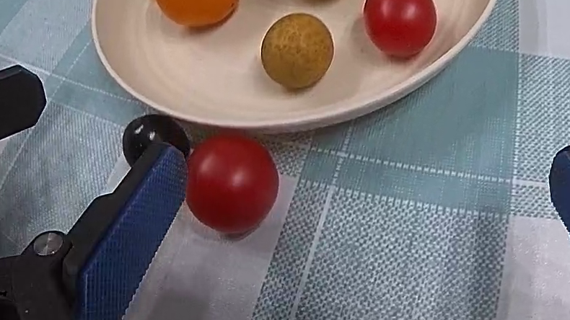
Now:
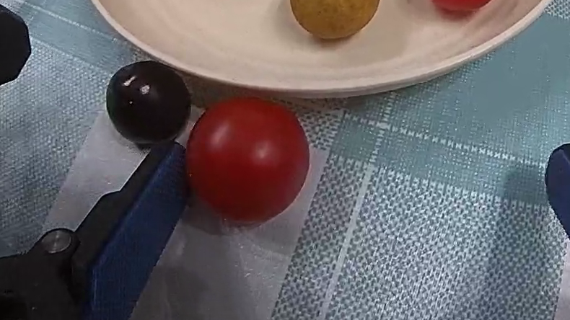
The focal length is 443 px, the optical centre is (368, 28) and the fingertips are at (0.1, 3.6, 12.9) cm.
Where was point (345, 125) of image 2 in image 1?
[312, 155]
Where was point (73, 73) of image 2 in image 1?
[95, 129]
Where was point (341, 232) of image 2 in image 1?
[309, 240]
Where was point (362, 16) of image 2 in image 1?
[317, 67]
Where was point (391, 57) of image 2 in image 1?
[346, 97]
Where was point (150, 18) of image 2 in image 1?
[154, 81]
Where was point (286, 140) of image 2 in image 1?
[260, 167]
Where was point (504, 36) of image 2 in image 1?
[429, 70]
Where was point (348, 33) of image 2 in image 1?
[309, 82]
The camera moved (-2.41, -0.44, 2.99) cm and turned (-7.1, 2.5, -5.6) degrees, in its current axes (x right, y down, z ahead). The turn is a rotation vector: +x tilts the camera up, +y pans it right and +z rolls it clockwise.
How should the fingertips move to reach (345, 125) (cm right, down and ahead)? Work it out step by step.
In image 1: (312, 155)
Lens distortion: small
With the camera's turn undone = (312, 155) rotated by (7.1, -2.5, 5.6) degrees = (285, 91)
Disparity in x = 285 - 345 = -60 px
Pixels from centre = 285 - 368 = -83 px
Depth = (focal length · move right - pixels from centre · move ahead) / disparity = (443 · (-2.41) - (-83) · 2.99) / (-60) = (-1067.63 - (-248.17)) / (-60) = -819.46 / (-60) = 13.7 cm
Right of the camera = (x - centre x) · depth / focal length = (345 - 368) · 13.7 / 443 = -0.7 cm
Down from the camera = (y - centre y) · depth / focal length = (125 - 28) · 13.7 / 443 = 3.0 cm
From the fingertips = (right, down, depth) - fingertips = (-0.7, 3.0, 13.7) - (0.1, 3.6, 12.9) = (-0.8, -0.6, 0.8) cm
Between the fingers? maybe
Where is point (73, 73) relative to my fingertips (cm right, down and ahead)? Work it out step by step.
In image 1: (95, 129)
Lens distortion: too large to triangulate
Depth by eye ≈ 13.5 cm
Right of the camera ≈ -10.8 cm
Down from the camera ≈ 1.6 cm
From the fingertips = (right, down, depth) - fingertips = (-10.8, 1.6, 13.5) - (0.1, 3.6, 12.9) = (-10.9, -2.0, 0.6) cm
Between the fingers? no
